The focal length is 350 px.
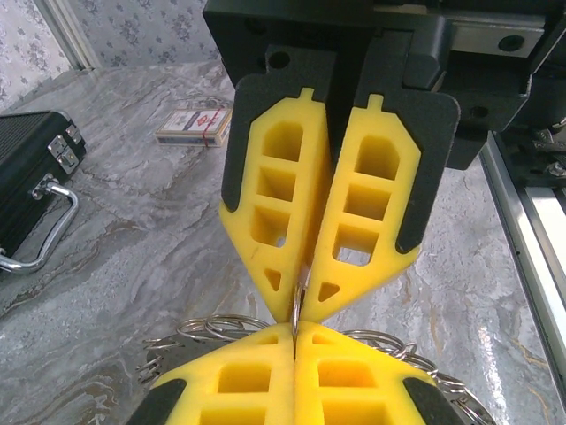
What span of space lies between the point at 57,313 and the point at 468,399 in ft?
1.02

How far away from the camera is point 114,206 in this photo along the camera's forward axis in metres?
0.37

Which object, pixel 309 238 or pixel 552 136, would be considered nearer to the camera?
pixel 309 238

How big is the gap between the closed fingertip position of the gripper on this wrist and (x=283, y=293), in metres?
0.01

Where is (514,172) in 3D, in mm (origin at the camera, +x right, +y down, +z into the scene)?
(213, -38, 322)

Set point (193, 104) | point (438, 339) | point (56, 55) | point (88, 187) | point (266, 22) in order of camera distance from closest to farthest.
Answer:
point (266, 22), point (438, 339), point (88, 187), point (193, 104), point (56, 55)

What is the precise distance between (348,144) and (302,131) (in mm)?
13

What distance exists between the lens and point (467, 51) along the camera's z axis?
0.10 metres

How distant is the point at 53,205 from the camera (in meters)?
0.39

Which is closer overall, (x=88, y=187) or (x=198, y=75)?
(x=88, y=187)

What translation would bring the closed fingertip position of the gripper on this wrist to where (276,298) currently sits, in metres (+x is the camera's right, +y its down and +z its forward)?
(-0.004, -0.011, 0.003)

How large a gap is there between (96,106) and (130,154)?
181 millimetres

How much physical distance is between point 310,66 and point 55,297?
1.021 ft

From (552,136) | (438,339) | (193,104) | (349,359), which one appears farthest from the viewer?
(193,104)

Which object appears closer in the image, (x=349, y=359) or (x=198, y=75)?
(x=349, y=359)

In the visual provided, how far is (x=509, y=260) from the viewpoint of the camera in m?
0.27

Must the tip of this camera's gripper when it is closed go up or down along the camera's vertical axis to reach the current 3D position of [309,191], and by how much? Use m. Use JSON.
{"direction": "up", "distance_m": 0.041}

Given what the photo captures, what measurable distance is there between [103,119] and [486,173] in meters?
0.52

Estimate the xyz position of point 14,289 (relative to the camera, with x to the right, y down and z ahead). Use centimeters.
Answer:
(-24.6, 6.9, 31.0)

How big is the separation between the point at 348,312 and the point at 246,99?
0.643ft

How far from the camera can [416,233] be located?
0.284 ft

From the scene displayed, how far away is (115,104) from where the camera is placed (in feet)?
1.79

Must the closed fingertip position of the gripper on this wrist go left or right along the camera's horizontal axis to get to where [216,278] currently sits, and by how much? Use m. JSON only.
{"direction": "left", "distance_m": 0.061}

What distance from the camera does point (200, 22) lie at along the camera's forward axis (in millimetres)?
657

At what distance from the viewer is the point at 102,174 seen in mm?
416

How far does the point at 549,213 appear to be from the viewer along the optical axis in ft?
0.96

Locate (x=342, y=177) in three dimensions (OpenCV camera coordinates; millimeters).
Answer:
(14, -9, 90)
